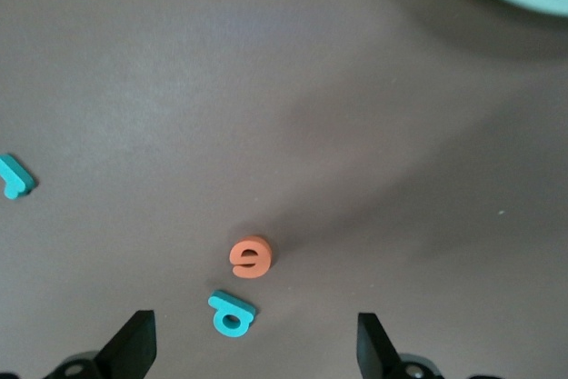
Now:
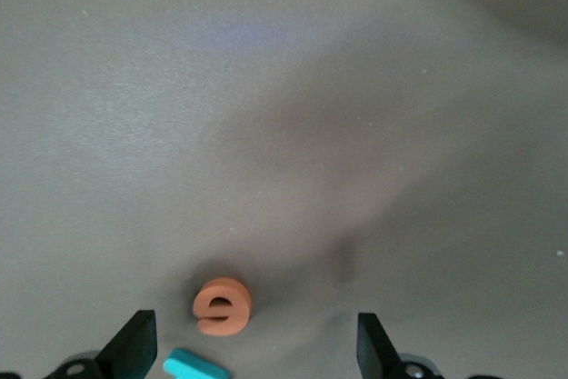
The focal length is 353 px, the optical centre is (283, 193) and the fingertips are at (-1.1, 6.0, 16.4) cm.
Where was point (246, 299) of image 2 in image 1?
[268, 251]
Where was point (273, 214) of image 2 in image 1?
[286, 187]
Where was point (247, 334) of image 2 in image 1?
[269, 276]
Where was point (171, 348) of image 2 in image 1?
[213, 289]
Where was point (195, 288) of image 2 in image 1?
[231, 243]
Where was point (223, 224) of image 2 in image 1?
[249, 196]
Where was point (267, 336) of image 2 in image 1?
[284, 279]
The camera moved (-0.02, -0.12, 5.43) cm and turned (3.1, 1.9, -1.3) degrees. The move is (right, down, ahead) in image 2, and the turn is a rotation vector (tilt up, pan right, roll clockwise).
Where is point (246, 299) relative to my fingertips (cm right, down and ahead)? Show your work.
Same point in image 1: (268, 251)
Lens distortion: small
With the camera's turn undone = (268, 251) rotated by (-3.1, -1.9, 1.3) degrees = (254, 270)
Disparity in y = 270 - 299 = -29 px
Pixels from centre = 270 - 193 = 77 px
Depth = (focal length × move down - pixels from centre × move ahead) / disparity = (353 × (-0.12) - 77 × 5.43) / (-29) = (-42.36 - 418.11) / (-29) = -460.47 / (-29) = 15.9 cm
Right of the camera = (x - centre x) × depth / focal length = (246 - 283) × 15.9 / 353 = -1.7 cm
Down from the camera = (y - centre y) × depth / focal length = (299 - 193) × 15.9 / 353 = 4.8 cm
Offset = (right, down, depth) - fingertips = (-1.7, 4.8, 15.9) - (-1.1, 6.0, 16.4) = (-0.6, -1.2, -0.5) cm
Between the fingers? maybe
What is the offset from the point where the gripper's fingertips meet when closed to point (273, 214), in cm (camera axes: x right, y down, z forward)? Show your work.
Same point in image 1: (286, 187)
Lens distortion: small
With the camera's turn undone = (286, 187) rotated by (-3.1, -1.9, 1.3) degrees = (274, 206)
Disparity in y = 206 - 214 = -8 px, too small to triangulate
Estimated depth ≈ 15.2 cm
Right of the camera = (x - centre x) × depth / focal length = (273 - 283) × 15.2 / 353 = -0.4 cm
Down from the camera = (y - centre y) × depth / focal length = (214 - 193) × 15.2 / 353 = 0.9 cm
Offset = (right, down, depth) - fingertips = (-0.4, 0.9, 15.2) - (-1.1, 6.0, 16.4) = (0.7, -5.1, -1.2) cm
Between the fingers? no
